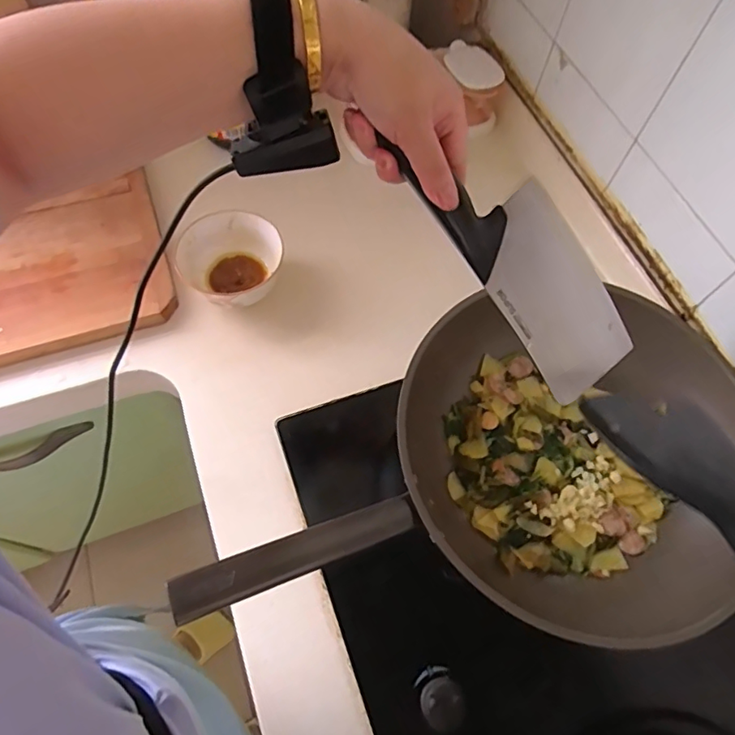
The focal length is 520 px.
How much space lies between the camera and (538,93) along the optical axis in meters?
0.802

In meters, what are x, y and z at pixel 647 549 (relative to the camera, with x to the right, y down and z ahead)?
(0.266, 0.173, 0.498)

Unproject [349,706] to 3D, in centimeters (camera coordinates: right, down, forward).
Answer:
(-1.7, 32.1, 49.5)

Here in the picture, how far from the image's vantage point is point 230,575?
1.208 ft

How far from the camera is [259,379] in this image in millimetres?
640

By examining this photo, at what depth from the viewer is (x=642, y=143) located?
64.6 cm

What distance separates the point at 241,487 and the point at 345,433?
1.240 ft

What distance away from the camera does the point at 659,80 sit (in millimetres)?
597

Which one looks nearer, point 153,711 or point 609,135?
point 153,711

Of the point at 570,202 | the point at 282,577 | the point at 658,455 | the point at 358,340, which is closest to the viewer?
the point at 658,455

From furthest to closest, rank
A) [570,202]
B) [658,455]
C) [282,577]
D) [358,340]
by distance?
[570,202] → [358,340] → [282,577] → [658,455]

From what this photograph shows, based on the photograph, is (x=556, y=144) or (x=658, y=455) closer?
(x=658, y=455)

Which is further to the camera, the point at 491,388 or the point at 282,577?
the point at 491,388

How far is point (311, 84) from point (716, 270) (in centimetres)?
52.6

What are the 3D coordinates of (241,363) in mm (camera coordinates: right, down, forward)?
(-157, -5, 653)

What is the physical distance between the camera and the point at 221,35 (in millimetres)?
261

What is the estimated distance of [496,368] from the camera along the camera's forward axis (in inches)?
22.50

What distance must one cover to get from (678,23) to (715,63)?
63mm

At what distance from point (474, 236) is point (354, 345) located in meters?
0.319

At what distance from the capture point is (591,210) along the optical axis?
0.745 meters

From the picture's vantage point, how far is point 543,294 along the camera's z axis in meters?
0.422

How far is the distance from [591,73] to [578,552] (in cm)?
61.6

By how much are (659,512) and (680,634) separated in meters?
0.140
